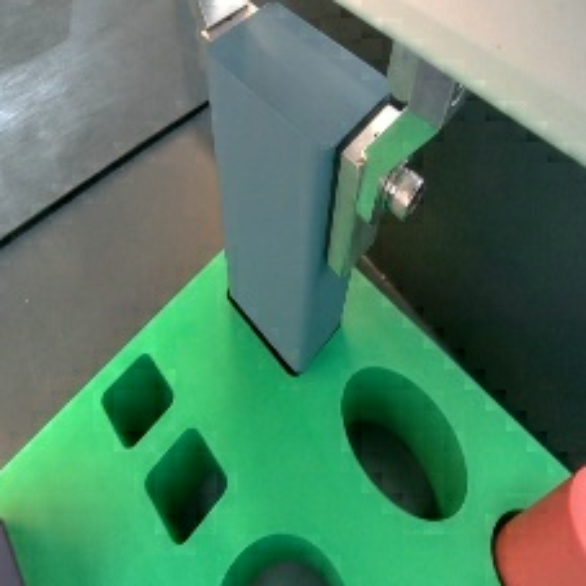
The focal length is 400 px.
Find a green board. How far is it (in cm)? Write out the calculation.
Position in the image: (194, 409)
Opposite edges: (47, 425), (520, 425)
Span in the image = 520 − 47 = 473 px
True span ≈ 20.5 cm
Distance from the camera = focal length × true span ÷ span in the image = 400 × 20.5 ÷ 473 = 17.3 cm
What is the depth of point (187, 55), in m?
0.350
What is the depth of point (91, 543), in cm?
15.8
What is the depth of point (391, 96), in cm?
11.4
